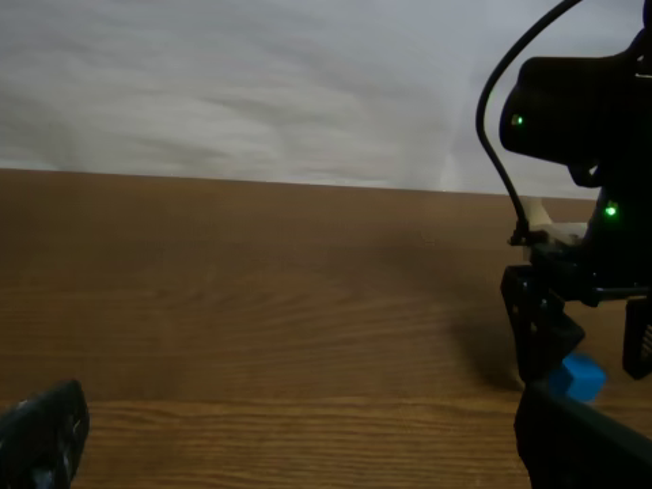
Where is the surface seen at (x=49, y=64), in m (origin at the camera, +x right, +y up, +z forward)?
(-0.342, 0.223, 0.521)

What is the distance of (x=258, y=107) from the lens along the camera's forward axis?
1.913ft

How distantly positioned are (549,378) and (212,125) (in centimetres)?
48.2

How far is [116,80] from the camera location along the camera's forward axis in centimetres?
54.2

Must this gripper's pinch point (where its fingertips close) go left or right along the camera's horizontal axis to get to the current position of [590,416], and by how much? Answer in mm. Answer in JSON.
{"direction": "right", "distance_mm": 50}

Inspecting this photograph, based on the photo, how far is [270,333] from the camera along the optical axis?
14.47 inches

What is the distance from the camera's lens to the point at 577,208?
2.217ft

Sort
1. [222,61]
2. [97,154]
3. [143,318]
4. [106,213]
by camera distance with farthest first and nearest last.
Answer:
[97,154]
[222,61]
[106,213]
[143,318]

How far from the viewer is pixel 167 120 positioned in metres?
0.575

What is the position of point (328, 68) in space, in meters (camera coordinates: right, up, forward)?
(0.002, 0.227, 0.569)

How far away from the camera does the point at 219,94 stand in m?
0.568

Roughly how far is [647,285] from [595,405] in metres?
0.122

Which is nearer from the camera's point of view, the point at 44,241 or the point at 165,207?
the point at 44,241

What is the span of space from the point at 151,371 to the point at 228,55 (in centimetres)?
40.2

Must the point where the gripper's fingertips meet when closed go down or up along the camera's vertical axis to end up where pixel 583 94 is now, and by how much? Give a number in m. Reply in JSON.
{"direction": "up", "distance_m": 0.118}

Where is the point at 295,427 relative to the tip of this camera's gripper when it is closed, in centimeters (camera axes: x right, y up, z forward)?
(-1.5, -8.7, 19.8)

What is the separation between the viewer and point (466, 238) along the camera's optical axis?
555mm

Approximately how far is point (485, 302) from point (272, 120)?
1.165ft

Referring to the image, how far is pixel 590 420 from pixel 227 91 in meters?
0.569

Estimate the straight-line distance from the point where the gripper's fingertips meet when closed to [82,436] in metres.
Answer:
0.050

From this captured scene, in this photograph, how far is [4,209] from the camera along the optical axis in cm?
48.6

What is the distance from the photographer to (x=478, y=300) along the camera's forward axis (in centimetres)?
44.5

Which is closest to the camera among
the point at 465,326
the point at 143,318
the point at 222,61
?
the point at 143,318

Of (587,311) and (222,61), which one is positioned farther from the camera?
(222,61)

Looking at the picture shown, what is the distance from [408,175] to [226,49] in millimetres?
307

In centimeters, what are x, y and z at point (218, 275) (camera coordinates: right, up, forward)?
(-10.7, -3.0, 42.9)

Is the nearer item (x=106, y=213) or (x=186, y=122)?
(x=106, y=213)
